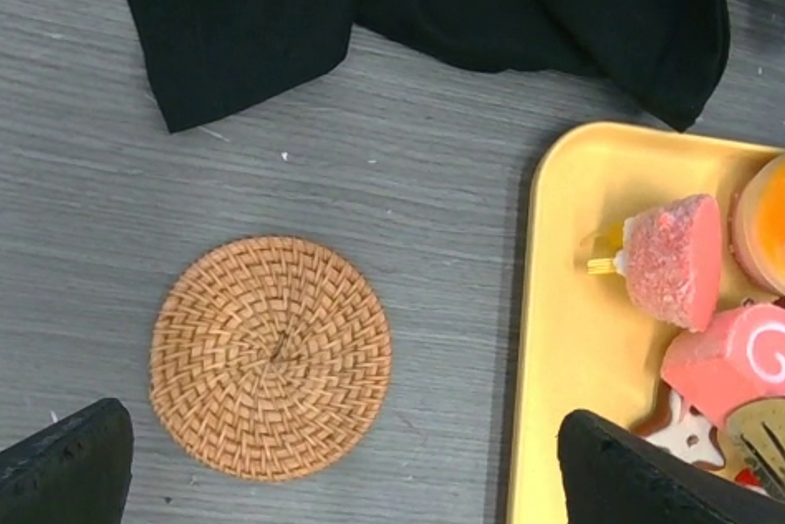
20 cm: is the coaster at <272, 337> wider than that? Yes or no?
no
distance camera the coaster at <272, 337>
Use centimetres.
28.7 cm
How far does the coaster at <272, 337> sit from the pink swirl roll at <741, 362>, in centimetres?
19.0 cm
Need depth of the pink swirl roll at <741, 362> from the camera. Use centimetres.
28.8 cm
